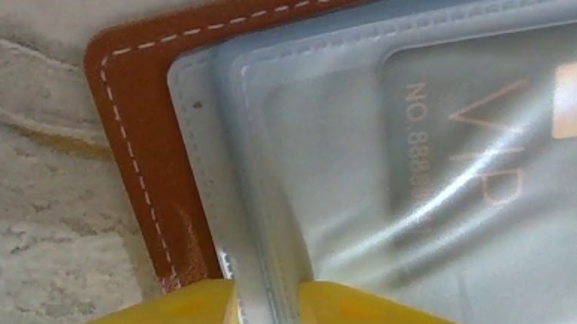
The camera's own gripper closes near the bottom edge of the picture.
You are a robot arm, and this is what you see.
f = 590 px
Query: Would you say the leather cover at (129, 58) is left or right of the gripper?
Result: Left
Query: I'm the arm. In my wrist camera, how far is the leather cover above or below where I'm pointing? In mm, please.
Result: Up by 42 mm
